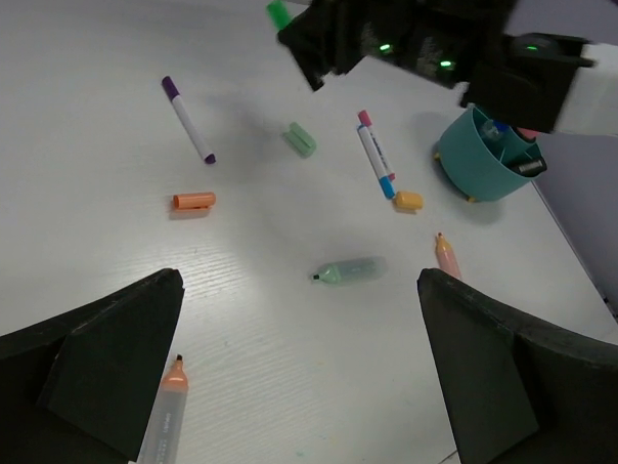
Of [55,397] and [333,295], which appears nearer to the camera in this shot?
[55,397]

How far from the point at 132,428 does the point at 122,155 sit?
0.355 m

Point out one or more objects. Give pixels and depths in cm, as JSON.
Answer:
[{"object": "table", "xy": [302, 370], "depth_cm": 39.4}, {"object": "round teal tub", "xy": [486, 165], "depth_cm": 56.5}]

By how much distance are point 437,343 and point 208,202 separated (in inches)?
12.77

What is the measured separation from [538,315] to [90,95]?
0.661 m

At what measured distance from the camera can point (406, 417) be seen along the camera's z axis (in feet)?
1.384

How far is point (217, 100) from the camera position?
1.635 feet

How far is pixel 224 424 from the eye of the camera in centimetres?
34.2

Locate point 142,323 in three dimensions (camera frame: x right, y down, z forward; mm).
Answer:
(-49, 27, 118)

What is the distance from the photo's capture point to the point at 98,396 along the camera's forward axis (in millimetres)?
95

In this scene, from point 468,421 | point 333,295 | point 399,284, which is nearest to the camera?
point 468,421

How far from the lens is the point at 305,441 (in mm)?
365

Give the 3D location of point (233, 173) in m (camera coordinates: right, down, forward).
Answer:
(-0.086, -0.067, 0.461)

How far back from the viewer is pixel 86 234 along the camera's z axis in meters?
0.360

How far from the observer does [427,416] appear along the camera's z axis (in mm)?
433

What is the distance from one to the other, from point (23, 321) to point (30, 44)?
29.5cm

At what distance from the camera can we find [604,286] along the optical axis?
29.17 inches

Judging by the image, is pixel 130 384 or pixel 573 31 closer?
pixel 130 384
